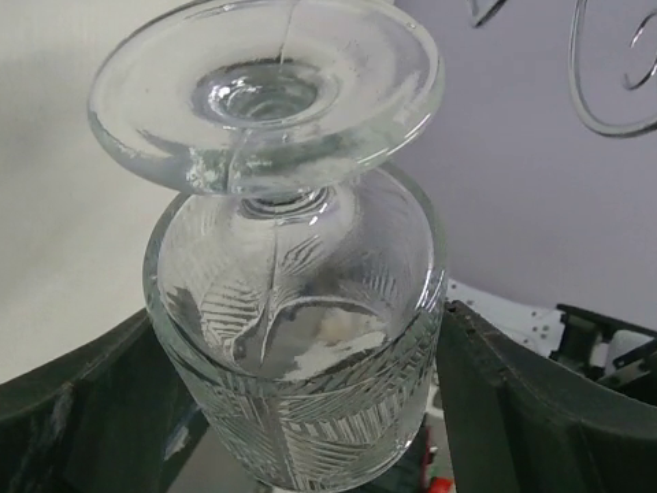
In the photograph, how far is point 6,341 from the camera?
212 mm

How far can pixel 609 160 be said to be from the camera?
2.620 feet

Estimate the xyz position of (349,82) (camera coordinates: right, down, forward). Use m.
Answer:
(0.004, -0.027, 0.089)

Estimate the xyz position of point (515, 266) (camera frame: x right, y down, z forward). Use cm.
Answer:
(32.8, 3.5, 93.1)

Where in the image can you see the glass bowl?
(297, 359)

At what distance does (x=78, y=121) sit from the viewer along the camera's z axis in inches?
8.28

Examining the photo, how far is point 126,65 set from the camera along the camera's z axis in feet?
0.32

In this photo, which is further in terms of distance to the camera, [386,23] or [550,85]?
[550,85]

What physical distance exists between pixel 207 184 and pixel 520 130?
82.1 centimetres

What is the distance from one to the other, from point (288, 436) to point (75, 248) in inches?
6.25

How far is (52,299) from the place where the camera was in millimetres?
231

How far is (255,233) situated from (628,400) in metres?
0.07

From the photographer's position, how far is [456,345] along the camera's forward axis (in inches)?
4.57

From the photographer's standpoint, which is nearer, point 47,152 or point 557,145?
point 47,152

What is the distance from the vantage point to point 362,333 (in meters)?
0.11

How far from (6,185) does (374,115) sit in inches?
6.17

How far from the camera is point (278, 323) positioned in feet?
0.36

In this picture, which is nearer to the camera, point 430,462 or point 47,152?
point 47,152
